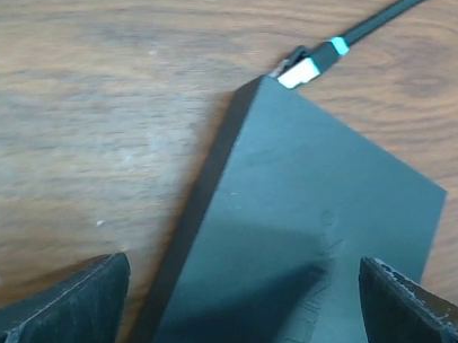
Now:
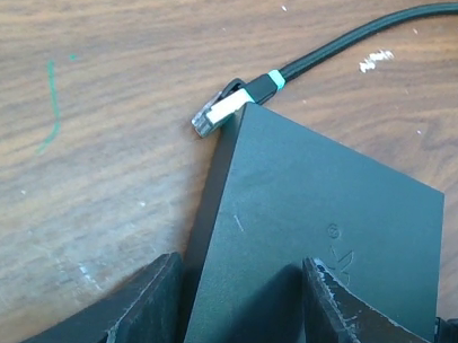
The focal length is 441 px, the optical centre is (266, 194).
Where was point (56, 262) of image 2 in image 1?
[114, 19]
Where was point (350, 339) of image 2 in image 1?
on the gripper
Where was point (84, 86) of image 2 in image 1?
out of view
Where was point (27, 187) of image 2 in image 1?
out of view
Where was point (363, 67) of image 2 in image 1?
out of view
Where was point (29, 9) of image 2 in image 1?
out of view
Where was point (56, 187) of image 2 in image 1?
out of view
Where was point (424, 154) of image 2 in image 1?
out of view
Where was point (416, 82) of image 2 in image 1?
out of view
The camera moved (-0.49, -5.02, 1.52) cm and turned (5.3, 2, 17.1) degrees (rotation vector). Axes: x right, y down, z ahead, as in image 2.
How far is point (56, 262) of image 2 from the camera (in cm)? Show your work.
Match in image 1: (114, 19)
Lens distortion: small
Corrected for the turn = (114, 19) rotated by (-5.3, -2, -17.1) degrees = (63, 115)
Shift in y = 115 - 262 = -147 px
Pixels from centre = 115 - 194 = -79 px
Depth = (focal length * move down - pixels from centre * move ahead) / shift = (441 * (-5.02) - (-79) * 1.52) / (-147) = (-2213.82 - (-120.08)) / (-147) = -2093.74 / (-147) = 14.2 cm
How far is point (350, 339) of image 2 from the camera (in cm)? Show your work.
Match in image 1: it moves with the camera, so can't triangulate
Estimated depth ~ 8.2 cm
